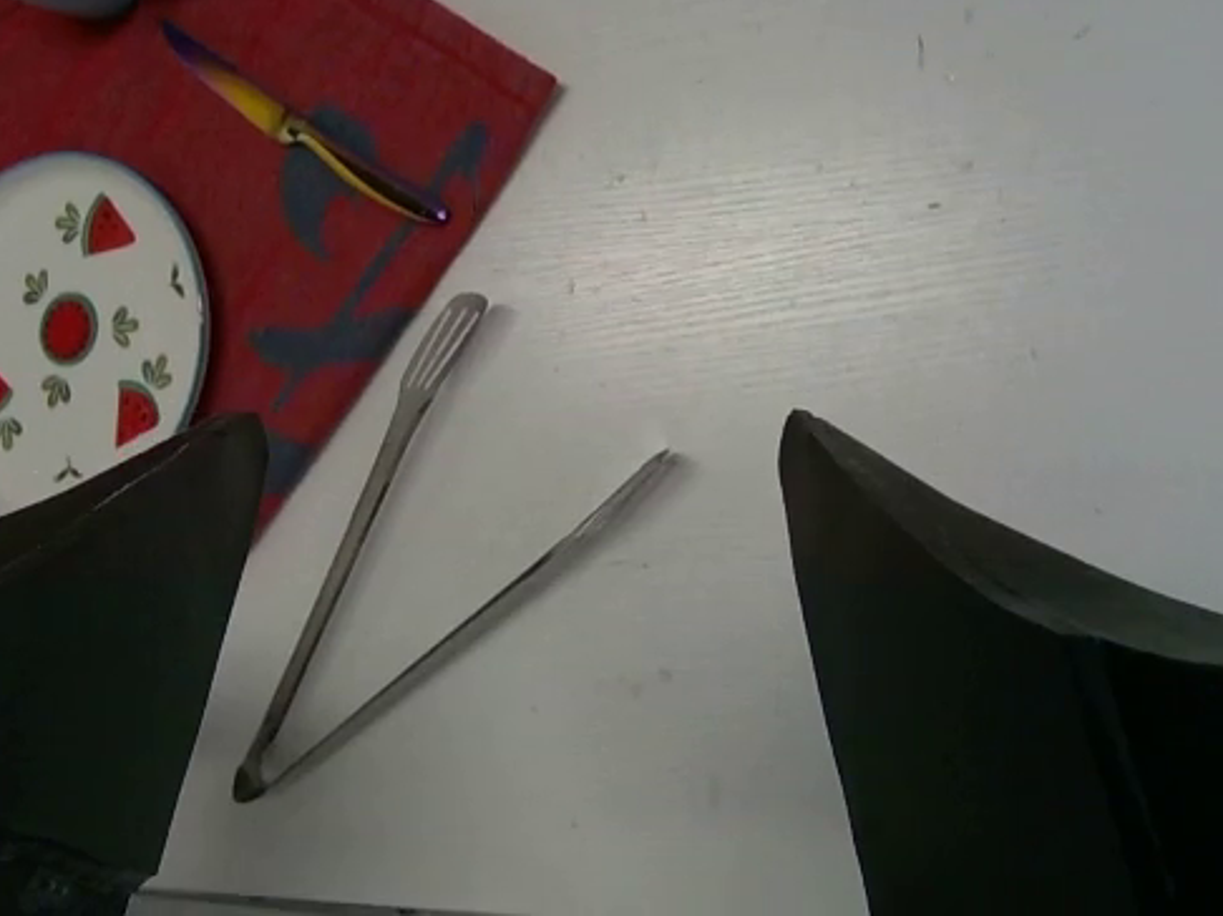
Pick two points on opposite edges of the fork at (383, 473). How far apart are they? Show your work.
Physical size: about 27.7 cm
Edge pixels: (235, 794), (467, 293)
Apparent size = sqrt((467 - 235)^2 + (794 - 293)^2) = 552 px
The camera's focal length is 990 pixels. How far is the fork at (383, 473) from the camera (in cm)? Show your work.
Distance from the camera = focal length * physical size / apparent size = 990 * 27.7 / 552 = 49.7 cm
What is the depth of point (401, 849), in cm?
46.8
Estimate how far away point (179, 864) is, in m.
0.505
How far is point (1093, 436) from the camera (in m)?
0.392
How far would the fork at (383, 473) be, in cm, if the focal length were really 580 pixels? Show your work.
Distance from the camera = focal length * physical size / apparent size = 580 * 27.7 / 552 = 29.1 cm
